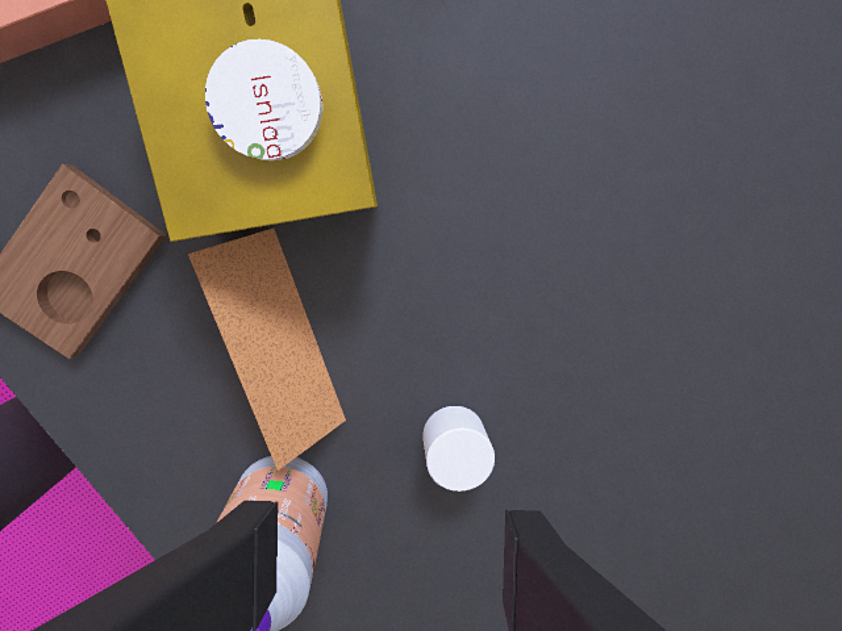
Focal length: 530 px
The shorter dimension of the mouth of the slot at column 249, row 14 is 0.4 centimeters.
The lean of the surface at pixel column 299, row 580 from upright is 34°.
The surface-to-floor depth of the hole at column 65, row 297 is 0.9 centimeters.
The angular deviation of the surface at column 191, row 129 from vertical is 90°.
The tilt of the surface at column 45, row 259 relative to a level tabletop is 0°.
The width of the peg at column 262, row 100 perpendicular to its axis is 4.6 centimeters.
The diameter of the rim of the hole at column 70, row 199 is 0.9 centimeters.
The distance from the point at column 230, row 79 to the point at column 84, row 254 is 14.2 centimeters.
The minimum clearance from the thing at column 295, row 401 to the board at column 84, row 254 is 2.7 centimeters.
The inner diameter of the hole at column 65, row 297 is 3.0 centimeters.
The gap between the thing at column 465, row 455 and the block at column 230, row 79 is 12.8 centimeters.
